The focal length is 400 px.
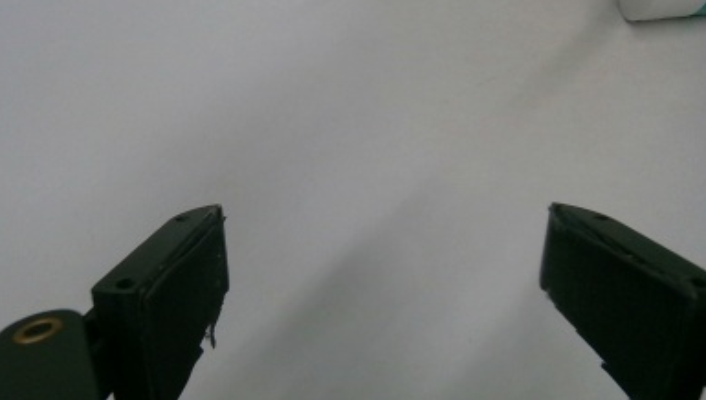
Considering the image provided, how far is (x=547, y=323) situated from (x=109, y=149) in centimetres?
19.3

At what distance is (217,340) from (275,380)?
0.026m

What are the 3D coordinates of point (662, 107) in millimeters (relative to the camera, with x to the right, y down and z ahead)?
(137, -41, 179)

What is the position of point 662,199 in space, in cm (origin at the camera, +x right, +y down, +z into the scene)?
(12.3, 0.0, 16.1)

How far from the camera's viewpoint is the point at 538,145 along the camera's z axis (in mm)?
172

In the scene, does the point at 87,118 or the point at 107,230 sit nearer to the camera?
the point at 107,230

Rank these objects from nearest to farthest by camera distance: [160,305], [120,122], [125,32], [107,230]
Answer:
[160,305] → [107,230] → [120,122] → [125,32]

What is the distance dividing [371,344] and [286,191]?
6.8cm

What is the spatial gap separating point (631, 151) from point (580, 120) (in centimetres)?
2.4

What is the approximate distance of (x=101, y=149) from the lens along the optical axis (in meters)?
0.175

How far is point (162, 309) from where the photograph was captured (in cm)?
6.6

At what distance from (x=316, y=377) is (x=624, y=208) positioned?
5.31 inches

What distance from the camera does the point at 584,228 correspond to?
8.3 centimetres

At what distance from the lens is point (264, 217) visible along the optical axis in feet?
0.526

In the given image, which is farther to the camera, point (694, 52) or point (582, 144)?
point (694, 52)

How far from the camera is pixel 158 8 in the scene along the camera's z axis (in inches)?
8.34

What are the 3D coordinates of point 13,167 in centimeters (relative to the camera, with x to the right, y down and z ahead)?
(-15.1, -1.4, 17.2)

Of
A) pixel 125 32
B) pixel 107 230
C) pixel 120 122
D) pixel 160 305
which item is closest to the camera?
pixel 160 305

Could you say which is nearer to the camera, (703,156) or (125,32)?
(703,156)

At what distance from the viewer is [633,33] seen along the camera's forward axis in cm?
19.8

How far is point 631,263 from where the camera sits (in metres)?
0.070

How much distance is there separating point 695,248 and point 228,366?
0.177 meters

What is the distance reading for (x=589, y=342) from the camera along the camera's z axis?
81 mm
